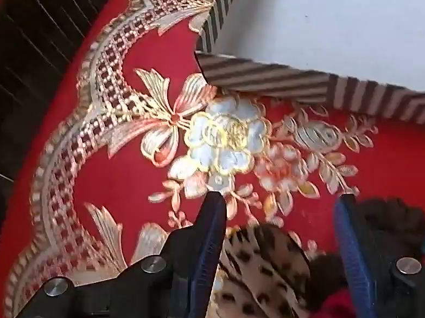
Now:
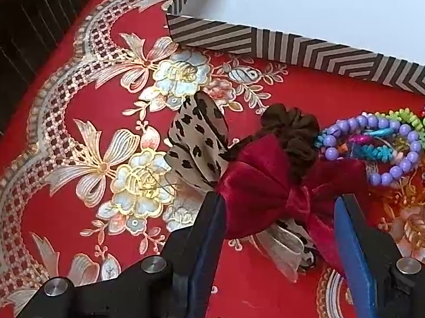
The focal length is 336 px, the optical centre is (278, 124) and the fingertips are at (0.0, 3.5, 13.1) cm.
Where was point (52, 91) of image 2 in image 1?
[55, 158]
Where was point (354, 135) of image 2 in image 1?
out of view
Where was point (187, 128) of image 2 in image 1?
[246, 268]
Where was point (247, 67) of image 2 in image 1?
[320, 124]
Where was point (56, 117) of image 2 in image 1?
[63, 198]
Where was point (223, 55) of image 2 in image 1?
[284, 104]
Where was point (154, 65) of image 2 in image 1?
[185, 122]
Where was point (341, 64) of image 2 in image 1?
out of view
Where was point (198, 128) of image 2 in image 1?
[264, 270]
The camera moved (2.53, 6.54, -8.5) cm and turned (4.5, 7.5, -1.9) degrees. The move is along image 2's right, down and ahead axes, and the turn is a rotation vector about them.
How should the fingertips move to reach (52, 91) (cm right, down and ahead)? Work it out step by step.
Same point in image 1: (55, 158)
Lens distortion: too large to triangulate
Depth by eye ≈ 26.4 cm
Right of the camera ≈ -21.4 cm
Down from the camera ≈ -3.1 cm
Offset = (right, down, depth) − fingertips = (-21.4, -3.1, 26.4) − (0.0, 3.5, 13.1) = (-21.4, -6.6, 13.3) cm
Would the fingertips close on that exact spot? no
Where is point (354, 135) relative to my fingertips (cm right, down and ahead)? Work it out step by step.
Same point in image 1: out of view, so can't triangulate
Depth by eye ≈ 24.3 cm
Right of the camera = (x − centre x) × depth ÷ focal length = (354 − 278) × 24.3 ÷ 336 = 5.5 cm
Down from the camera = (y − centre y) × depth ÷ focal length = (135 − 124) × 24.3 ÷ 336 = 0.8 cm
Offset = (right, down, depth) − fingertips = (5.5, 0.8, 24.3) − (0.0, 3.5, 13.1) = (5.5, -2.7, 11.2) cm
Would the fingertips close on that exact spot? no
